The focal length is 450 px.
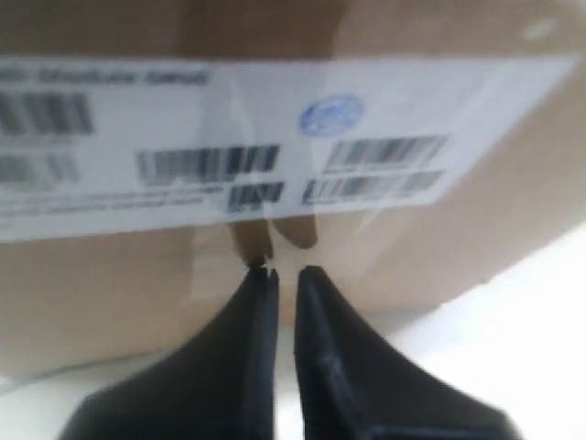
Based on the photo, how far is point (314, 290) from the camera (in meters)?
0.100

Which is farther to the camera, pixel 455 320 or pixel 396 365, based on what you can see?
pixel 455 320

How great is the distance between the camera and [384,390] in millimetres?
61

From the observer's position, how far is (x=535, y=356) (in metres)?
0.217

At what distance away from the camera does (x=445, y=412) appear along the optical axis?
5.5 cm

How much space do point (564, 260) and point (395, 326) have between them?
110mm

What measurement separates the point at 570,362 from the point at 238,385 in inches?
8.54

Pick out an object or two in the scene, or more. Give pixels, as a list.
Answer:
- label (274, 137)

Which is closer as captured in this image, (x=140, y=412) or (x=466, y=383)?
(x=140, y=412)

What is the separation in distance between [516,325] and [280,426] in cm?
12.5

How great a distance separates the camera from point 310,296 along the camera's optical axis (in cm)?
9.8

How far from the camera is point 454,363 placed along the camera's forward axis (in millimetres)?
209

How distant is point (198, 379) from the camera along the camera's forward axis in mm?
63

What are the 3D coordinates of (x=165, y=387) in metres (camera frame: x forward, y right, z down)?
(0.061, -0.017, 0.025)

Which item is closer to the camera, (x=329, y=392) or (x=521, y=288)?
(x=329, y=392)

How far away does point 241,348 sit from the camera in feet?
0.245

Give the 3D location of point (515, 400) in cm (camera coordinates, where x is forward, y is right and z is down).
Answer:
(20.5, 10.1, 9.0)
